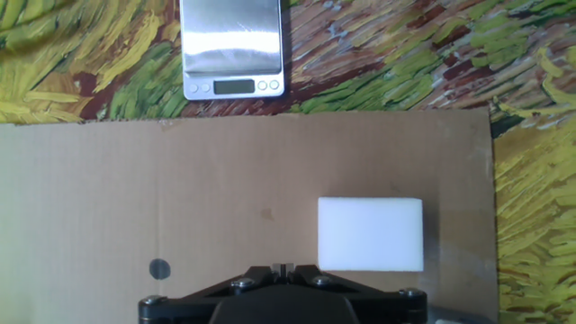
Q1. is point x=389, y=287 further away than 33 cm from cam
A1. yes

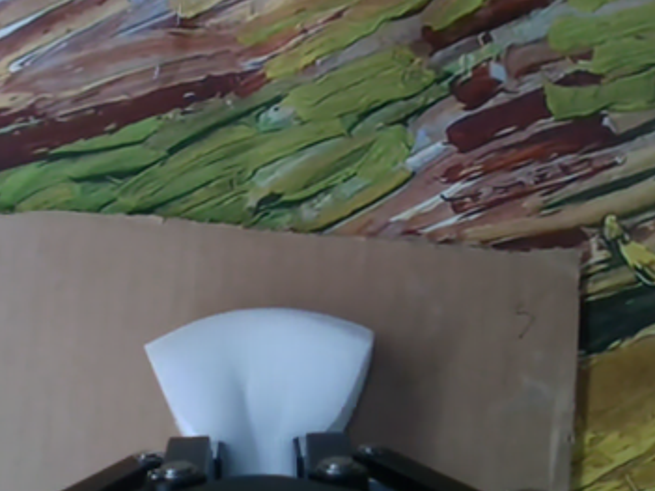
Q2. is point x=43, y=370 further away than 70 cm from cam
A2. no

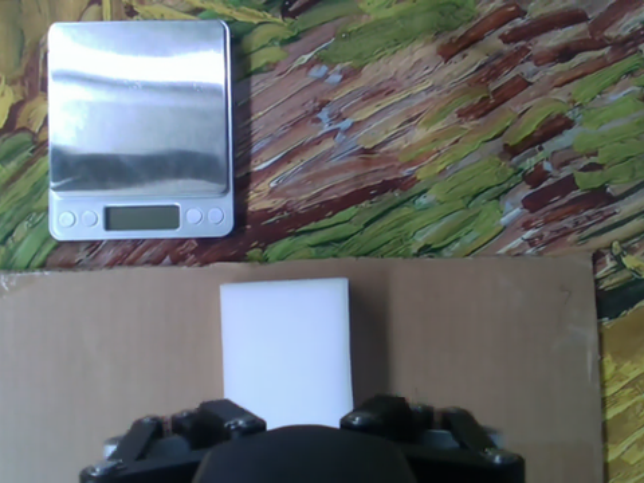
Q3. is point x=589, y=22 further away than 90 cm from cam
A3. no

